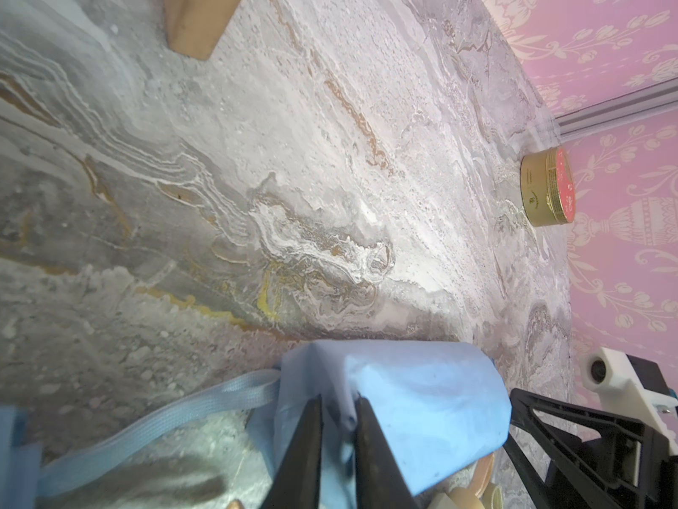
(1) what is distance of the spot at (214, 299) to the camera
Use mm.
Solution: 117 mm.
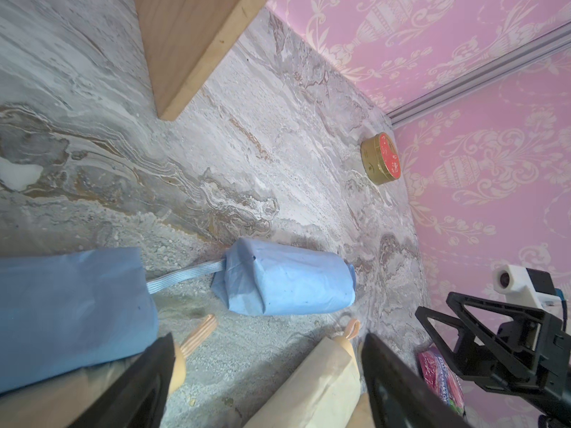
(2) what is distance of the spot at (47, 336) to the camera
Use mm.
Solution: 95 mm.
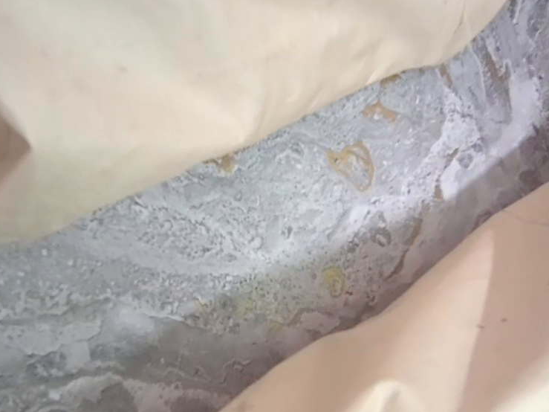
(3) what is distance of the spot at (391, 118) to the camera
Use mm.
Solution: 164 mm.
